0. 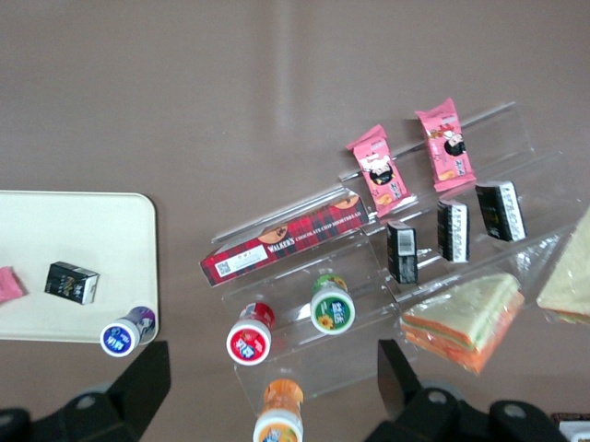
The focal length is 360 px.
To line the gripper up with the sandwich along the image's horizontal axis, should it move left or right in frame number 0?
right
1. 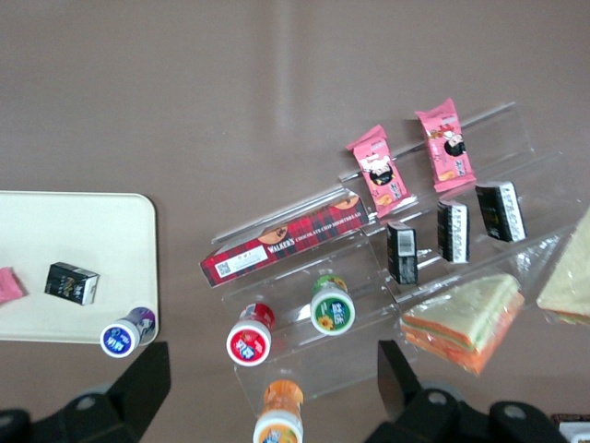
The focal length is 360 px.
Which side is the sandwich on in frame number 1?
right
